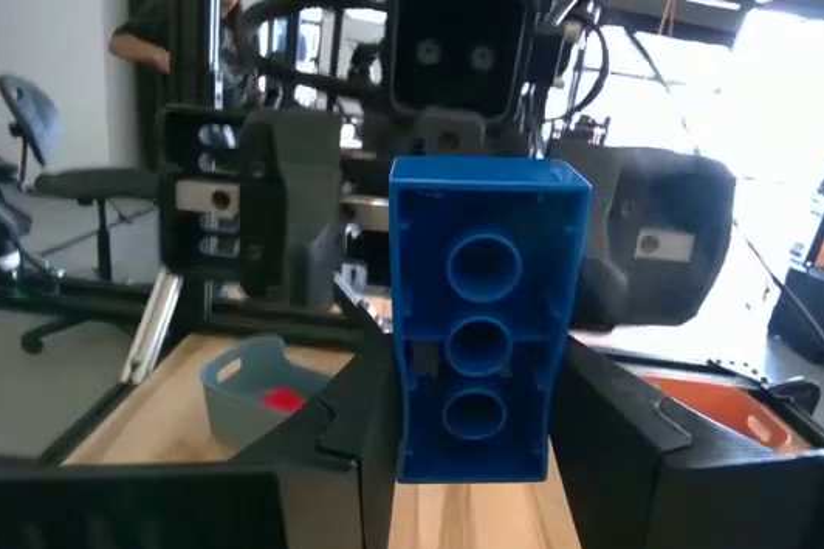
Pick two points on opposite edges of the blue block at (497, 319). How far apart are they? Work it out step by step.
True size ≈ 3.0 cm
Opposite edges: (394, 319), (569, 319)
Size in pixels = 569 - 394 = 175 px
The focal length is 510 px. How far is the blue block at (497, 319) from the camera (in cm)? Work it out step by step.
Depth = focal length * true size / size in pixels = 510 * 3.0 / 175 = 8.7 cm
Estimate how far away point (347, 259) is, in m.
0.170
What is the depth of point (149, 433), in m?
0.420
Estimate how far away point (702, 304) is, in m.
0.167
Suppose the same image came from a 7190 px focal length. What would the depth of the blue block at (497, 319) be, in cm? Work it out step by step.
Depth = focal length * true size / size in pixels = 7190 * 3.0 / 175 = 123.3 cm
